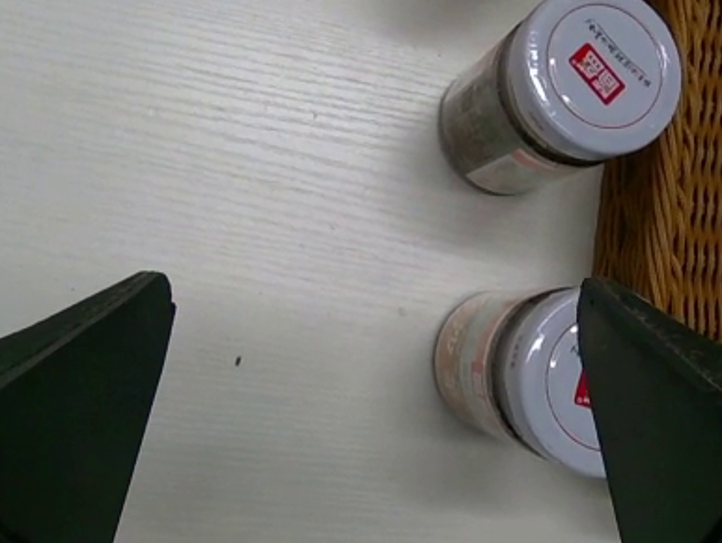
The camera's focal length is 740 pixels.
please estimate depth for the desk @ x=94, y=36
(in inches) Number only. 11.8
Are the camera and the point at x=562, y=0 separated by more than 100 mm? Yes.
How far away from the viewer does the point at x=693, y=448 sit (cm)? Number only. 9.0
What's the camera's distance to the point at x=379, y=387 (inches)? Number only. 12.5
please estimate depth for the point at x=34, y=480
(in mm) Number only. 102
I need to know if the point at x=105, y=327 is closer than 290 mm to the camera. Yes.
